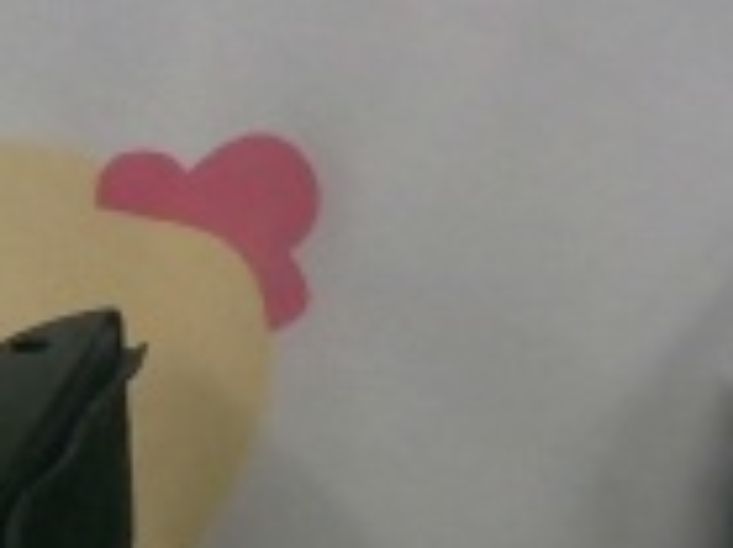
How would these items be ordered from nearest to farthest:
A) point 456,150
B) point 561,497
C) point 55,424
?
point 55,424, point 561,497, point 456,150

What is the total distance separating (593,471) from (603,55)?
5.6cm

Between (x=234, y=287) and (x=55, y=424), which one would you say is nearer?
(x=55, y=424)

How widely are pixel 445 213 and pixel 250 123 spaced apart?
0.03 metres

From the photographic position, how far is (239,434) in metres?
0.12

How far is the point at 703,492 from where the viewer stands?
0.359 feet

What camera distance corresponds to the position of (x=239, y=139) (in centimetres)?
13.7

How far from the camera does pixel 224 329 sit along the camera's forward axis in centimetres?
12.2

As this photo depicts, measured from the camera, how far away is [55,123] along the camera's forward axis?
0.456 ft

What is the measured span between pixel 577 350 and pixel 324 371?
2.6cm

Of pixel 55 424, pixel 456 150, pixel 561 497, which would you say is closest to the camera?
pixel 55 424

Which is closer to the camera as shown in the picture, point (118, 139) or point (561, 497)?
point (561, 497)

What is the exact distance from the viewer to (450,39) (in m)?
0.14

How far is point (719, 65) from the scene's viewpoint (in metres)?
0.14

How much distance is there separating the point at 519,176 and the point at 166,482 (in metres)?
0.05

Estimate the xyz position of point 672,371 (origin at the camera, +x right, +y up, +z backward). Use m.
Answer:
(0.031, -0.010, -0.117)

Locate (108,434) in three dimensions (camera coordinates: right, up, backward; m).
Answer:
(-0.020, -0.012, -0.087)

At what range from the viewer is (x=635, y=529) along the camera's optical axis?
0.11m

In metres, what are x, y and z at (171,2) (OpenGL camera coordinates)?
(-0.025, 0.035, -0.150)

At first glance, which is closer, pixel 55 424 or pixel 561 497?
pixel 55 424

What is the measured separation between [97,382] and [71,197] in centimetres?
5.0

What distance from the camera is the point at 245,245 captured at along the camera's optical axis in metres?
0.13

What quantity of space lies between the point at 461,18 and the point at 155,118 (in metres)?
0.04
